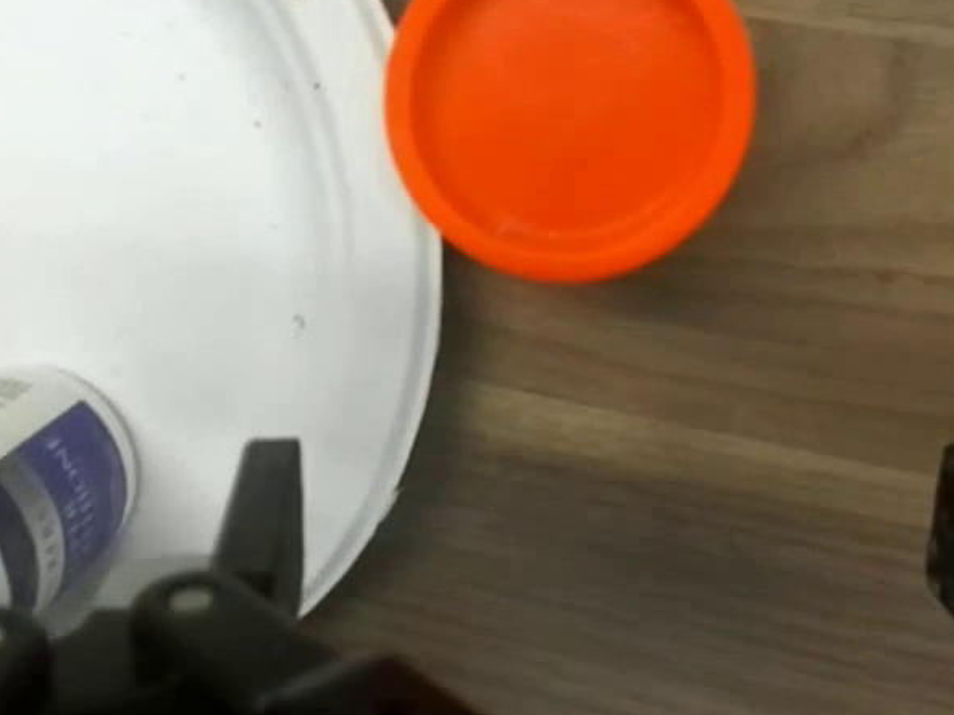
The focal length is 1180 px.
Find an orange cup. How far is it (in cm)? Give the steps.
Location: (570, 96)
Opposite edges: (384, 97), (757, 97)
Apparent span = 757 − 384 = 373 px
Physical span ≈ 5.1 cm
Depth = focal length × physical span / apparent span = 1180 × 5.1 / 373 = 16.1 cm
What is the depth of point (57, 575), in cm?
22.3
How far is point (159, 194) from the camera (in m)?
0.236
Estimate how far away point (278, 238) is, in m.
0.233
